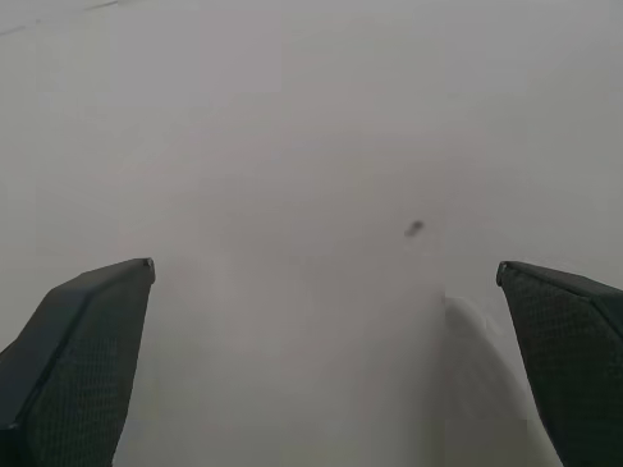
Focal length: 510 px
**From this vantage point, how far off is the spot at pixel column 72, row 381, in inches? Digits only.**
2.5

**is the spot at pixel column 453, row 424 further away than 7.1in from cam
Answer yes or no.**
no

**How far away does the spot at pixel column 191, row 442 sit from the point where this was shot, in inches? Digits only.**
3.5

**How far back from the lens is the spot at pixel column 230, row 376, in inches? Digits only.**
4.0

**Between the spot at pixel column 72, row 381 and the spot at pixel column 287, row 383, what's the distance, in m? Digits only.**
0.048

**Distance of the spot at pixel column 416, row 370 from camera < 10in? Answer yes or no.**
yes

